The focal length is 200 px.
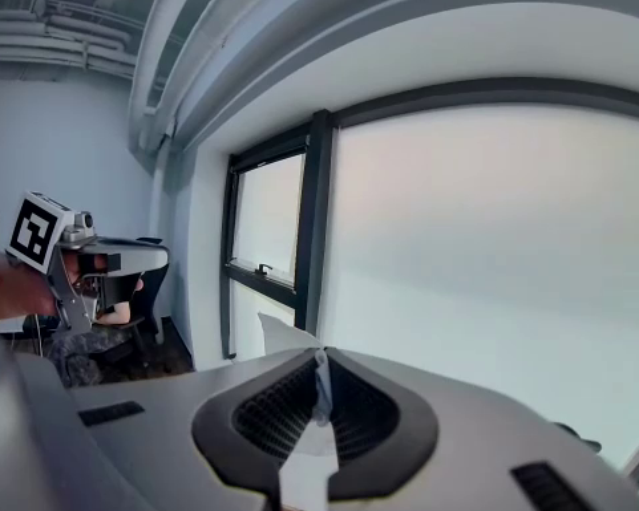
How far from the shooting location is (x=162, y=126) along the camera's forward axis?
115.7 cm

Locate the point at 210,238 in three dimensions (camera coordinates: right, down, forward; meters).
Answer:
(-0.811, -0.129, 1.401)

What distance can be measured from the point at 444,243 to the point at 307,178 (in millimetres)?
602

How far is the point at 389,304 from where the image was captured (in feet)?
2.32

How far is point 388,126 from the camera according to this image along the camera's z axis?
0.68m

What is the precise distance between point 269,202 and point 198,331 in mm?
1178

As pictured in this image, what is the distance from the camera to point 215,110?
104.9 cm

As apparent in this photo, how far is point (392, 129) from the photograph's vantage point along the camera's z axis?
67.1cm

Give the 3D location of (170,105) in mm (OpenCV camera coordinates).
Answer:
(-936, -938, 925)

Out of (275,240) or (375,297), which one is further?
(275,240)

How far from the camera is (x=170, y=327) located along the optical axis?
1907 mm

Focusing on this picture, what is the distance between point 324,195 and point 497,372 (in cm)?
91.3

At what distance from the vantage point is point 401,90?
0.58 meters

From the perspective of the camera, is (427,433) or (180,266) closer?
(427,433)

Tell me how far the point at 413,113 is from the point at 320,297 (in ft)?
2.81

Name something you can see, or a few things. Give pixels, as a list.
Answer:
- thin white tissue (276, 336)

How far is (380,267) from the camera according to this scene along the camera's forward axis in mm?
732

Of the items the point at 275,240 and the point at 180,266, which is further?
the point at 180,266
